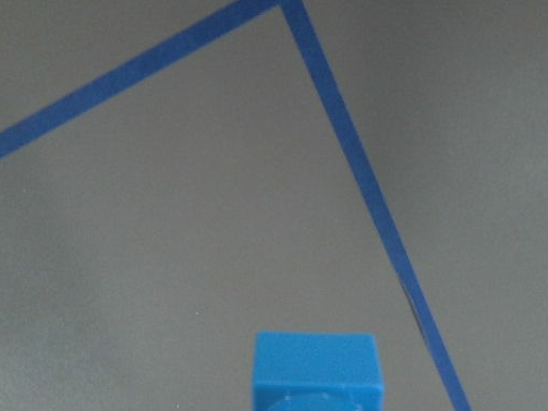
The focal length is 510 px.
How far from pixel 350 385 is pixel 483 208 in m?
0.176

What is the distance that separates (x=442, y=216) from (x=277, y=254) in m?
0.092

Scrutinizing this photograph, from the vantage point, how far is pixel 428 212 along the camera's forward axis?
271 millimetres

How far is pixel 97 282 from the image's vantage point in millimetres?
262

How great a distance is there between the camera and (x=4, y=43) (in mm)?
218

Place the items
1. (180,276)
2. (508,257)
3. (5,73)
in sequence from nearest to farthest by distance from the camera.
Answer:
(5,73)
(180,276)
(508,257)

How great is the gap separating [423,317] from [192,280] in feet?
0.446

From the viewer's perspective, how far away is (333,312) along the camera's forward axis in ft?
0.937

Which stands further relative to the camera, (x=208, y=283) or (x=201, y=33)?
(x=208, y=283)

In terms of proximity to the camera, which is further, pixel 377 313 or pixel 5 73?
pixel 377 313

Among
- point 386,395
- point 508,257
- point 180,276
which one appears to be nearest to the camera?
point 180,276

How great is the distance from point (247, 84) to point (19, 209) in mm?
125

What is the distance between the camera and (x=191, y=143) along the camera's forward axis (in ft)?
0.795

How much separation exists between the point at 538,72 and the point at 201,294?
0.675ft

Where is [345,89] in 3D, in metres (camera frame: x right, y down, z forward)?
(0.034, -0.055, 0.243)

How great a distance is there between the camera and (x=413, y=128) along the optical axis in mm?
254

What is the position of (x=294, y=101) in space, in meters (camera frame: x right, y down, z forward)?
(0.010, -0.049, 0.242)

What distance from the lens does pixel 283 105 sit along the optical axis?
24.2 centimetres

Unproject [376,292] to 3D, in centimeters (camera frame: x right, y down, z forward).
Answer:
(5.8, 4.9, 28.5)

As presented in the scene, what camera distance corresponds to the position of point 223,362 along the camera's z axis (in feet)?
0.947

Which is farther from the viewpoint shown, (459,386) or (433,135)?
(459,386)

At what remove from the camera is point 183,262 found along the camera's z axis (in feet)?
0.864

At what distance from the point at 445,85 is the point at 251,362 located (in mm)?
183
